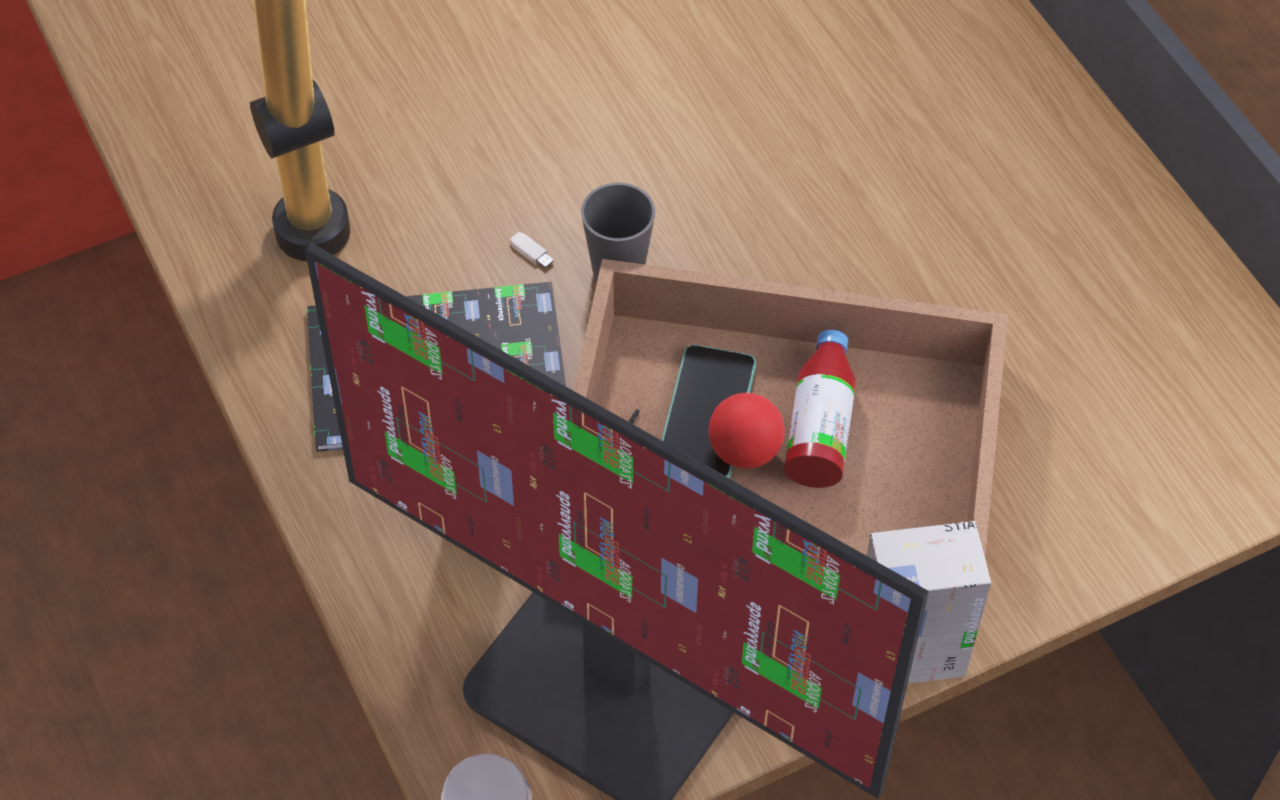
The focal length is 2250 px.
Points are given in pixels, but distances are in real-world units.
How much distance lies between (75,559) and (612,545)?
1452mm

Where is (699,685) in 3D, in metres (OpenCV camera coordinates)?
(0.050, 0.241, 1.906)

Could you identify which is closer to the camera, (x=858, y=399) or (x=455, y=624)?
(x=455, y=624)

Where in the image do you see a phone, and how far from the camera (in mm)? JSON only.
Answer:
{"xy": [702, 397], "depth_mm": 2209}

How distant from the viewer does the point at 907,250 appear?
7.634 ft

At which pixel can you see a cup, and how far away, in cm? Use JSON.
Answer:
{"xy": [617, 224], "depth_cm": 228.6}

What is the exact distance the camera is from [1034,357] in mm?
2252

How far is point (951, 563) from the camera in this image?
1919 mm

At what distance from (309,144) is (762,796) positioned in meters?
1.12

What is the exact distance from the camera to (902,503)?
7.061 ft

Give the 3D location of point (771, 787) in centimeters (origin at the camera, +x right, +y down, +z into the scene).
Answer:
(16.8, 49.4, 287.2)

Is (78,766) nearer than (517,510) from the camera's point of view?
No

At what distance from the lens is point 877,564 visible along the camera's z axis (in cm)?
159.5

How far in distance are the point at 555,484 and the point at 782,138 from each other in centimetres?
74.4

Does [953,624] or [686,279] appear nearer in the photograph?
[953,624]

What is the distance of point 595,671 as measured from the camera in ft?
6.70

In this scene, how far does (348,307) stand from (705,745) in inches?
20.75

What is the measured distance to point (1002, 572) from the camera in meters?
2.11

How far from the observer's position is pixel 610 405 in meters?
2.21
